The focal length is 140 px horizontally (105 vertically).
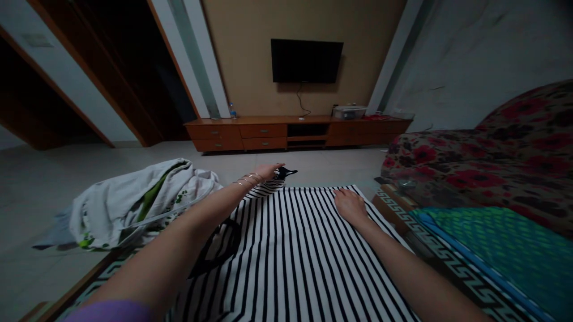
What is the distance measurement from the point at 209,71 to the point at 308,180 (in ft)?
6.197

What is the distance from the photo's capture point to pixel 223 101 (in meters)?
1.565

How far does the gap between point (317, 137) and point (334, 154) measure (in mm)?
450

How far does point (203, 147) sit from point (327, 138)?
1.505 meters

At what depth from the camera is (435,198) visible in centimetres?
75.6

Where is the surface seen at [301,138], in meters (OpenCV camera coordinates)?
(0.145, -0.421, 1.646)

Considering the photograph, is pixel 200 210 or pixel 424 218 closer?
pixel 200 210

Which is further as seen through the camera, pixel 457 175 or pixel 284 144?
pixel 284 144

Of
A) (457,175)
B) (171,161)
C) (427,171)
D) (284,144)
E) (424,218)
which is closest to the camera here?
(424,218)

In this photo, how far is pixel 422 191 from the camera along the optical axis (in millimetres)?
814

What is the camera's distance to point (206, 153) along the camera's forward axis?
1.831 metres

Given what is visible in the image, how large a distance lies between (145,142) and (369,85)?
10.662 ft

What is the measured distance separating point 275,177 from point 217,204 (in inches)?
11.37

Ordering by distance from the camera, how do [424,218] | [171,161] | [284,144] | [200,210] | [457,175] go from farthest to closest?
[284,144], [457,175], [171,161], [424,218], [200,210]

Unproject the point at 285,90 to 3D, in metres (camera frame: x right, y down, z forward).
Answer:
(-0.043, -1.202, 1.668)

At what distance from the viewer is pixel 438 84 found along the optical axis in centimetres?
135.5

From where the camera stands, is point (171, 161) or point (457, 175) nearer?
point (171, 161)

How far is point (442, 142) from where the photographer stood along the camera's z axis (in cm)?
79.7

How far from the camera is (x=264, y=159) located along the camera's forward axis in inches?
72.17

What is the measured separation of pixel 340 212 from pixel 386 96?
2.230 metres

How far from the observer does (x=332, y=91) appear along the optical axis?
1759mm

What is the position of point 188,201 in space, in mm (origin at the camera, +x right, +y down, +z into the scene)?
(-272, 128, 378)

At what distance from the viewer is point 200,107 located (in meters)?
1.599
